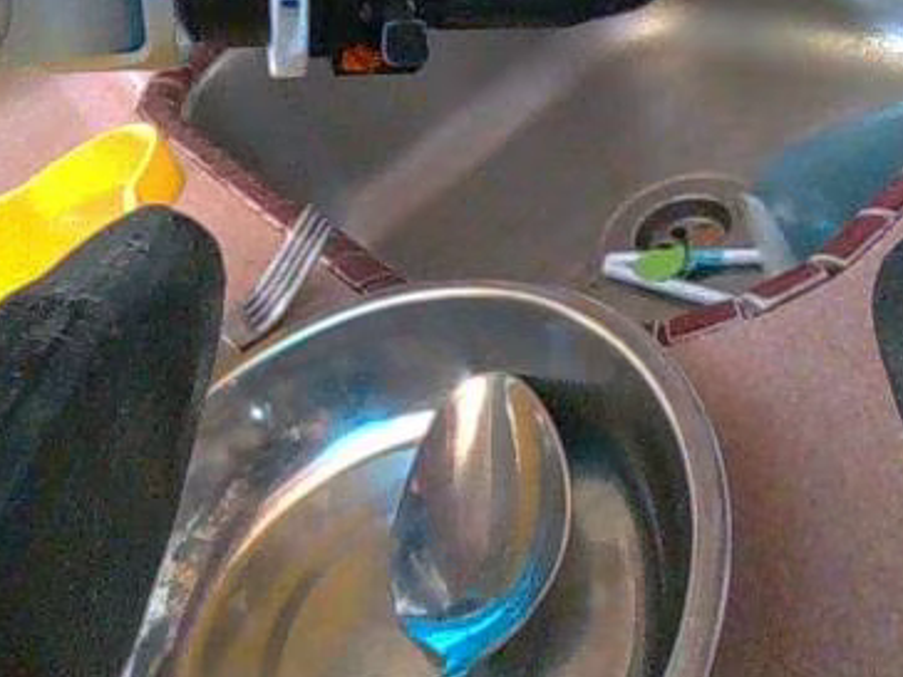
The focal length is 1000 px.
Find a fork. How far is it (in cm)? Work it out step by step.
Location: (259, 313)
Endpoints: (233, 346), (325, 219)
Size in the image = sqrt((325 - 233)**2 + (346 - 219)**2) = 157 px
Real size ~ 4.9 cm
Distance from the camera = focal length * real size / size in the image = 1000 * 4.9 / 157 = 31.2 cm
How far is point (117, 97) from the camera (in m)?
0.53
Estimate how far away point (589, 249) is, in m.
0.53
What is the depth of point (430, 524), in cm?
20.3
